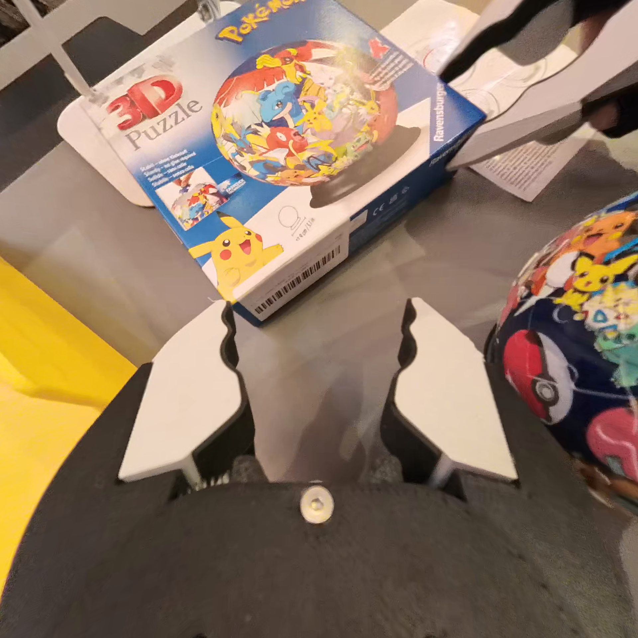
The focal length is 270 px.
Between the spot at column 513, row 170 and the spot at column 352, row 215, the greater distance from the camera belongs to the spot at column 513, row 170.
The 3D distance between the spot at column 513, row 170 and the spot at column 187, row 625 comes to 28 centimetres.
Going straight from the spot at column 64, row 288 to the spot at column 112, row 177 covers 10 centimetres.
The photo places the spot at column 58, row 202 at a depth of 23 centimetres.
The spot at column 217, row 298 lies at roughly 19 centimetres from the camera.
Looking through the camera, the spot at column 64, row 288 is about 21 centimetres away.
Relative to the camera, the spot at column 187, row 625 sits at a depth of 4 centimetres.
The camera sees the spot at column 112, row 177 at a depth of 23 centimetres.
